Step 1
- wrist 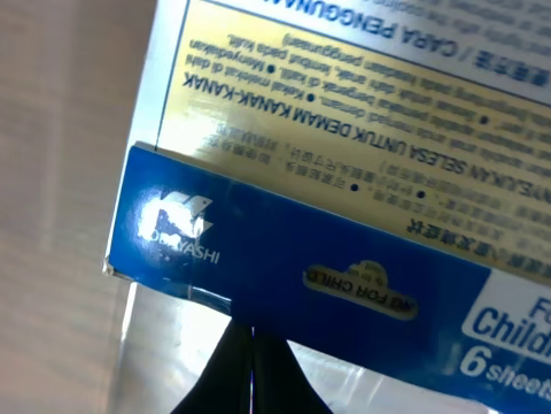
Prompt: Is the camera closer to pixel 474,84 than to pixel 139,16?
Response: Yes.

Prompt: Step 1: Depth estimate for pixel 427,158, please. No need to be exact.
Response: ~7 centimeters.

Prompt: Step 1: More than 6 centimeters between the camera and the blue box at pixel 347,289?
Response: Yes.

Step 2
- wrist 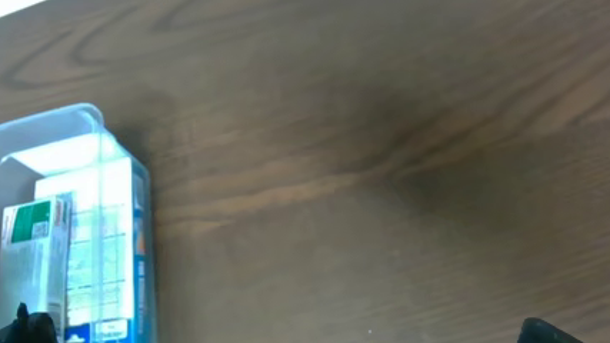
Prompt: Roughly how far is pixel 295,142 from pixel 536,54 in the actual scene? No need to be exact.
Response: ~22 centimeters.

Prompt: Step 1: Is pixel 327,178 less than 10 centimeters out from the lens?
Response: Yes.

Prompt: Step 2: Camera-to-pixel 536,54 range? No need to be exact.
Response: ~41 centimeters.

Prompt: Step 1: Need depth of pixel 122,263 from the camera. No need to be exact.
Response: ~8 centimeters.

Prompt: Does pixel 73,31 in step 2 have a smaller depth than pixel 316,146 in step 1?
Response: No.

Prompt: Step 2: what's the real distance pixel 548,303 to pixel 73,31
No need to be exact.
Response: ~55 centimeters.

